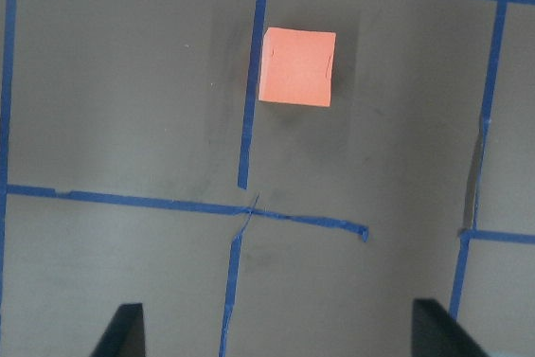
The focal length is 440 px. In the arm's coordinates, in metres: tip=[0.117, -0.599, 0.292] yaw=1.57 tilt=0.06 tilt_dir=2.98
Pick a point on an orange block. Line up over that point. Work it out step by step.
Orange block: at (295, 56)
Going straight down, the gripper lands at: (252, 192)
Gap right in the image: about 0.038 m
Gap up in the image: about 0.127 m
Image right, in the arm's axes = (cos(yaw), sin(yaw)) = (cos(1.57), sin(1.57)) = (0.001, 1.000)
Image up, in the arm's axes = (-sin(yaw), cos(yaw)) = (-1.000, 0.001)
Move = gap right * image right + gap up * image up = 0.038 * (0.001, 1.000) + 0.127 * (-1.000, 0.001) = (-0.127, 0.038) m
Target = tip + move = (0.117, -0.599) + (-0.127, 0.038) = (-0.010, -0.561) m
Distance to move = sqrt((-0.127)^2 + 0.038^2) = 0.133 m
Lined up to begin with (within 0.02 m)? 0.133 >= 0.02, so no
